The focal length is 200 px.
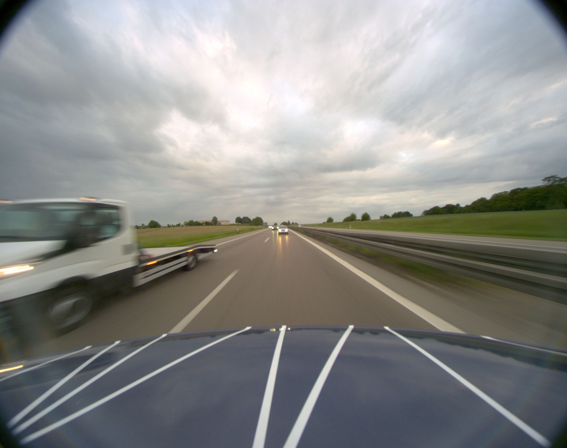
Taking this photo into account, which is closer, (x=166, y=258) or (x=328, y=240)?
(x=166, y=258)

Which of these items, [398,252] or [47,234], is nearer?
[47,234]

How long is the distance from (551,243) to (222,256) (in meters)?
21.3

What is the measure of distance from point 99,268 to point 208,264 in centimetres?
532

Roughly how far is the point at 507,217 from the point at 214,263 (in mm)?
33001

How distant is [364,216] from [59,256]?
79049 millimetres

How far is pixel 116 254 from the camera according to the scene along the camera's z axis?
3.94 meters

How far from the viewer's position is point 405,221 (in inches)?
1634

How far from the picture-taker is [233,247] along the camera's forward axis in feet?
49.2

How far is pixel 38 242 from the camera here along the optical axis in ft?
10.5

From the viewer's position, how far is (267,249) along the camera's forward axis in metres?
13.4

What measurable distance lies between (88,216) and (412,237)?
25.5 metres

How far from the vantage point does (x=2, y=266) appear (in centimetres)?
268

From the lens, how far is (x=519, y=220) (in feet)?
67.5

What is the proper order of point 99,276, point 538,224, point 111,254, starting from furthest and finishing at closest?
point 538,224, point 111,254, point 99,276

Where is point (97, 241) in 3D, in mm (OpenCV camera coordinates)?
(-3113, 255, 3304)

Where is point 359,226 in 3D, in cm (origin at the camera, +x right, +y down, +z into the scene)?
(2115, 12, 5652)

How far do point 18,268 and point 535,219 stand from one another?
3525cm

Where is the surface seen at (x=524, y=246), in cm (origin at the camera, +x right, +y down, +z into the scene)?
(1475, 127, 1224)

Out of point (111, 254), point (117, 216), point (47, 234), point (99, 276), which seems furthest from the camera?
point (47, 234)

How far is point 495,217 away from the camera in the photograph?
83.2 ft

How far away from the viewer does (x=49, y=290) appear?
279 cm
